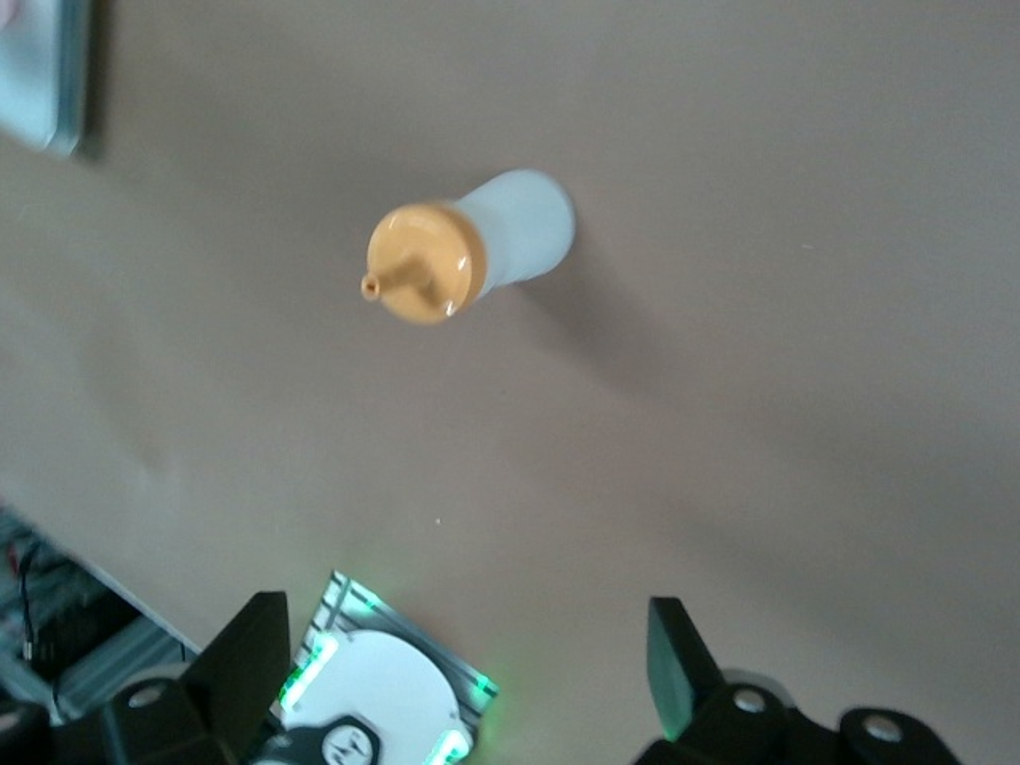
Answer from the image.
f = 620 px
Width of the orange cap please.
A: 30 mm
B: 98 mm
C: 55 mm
C
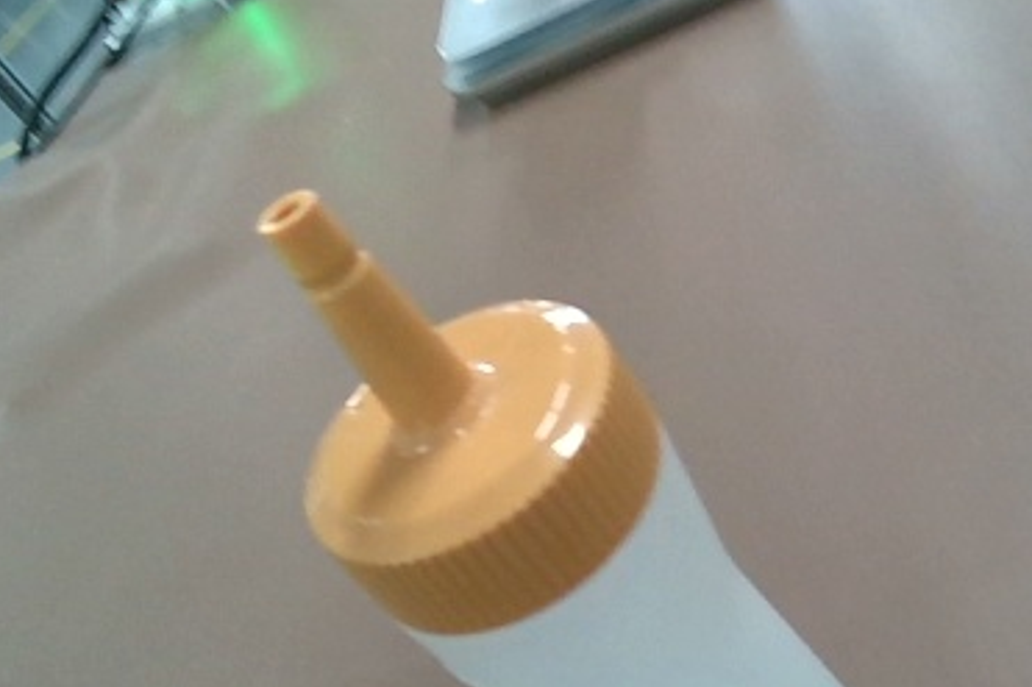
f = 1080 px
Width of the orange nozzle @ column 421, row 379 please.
10 mm
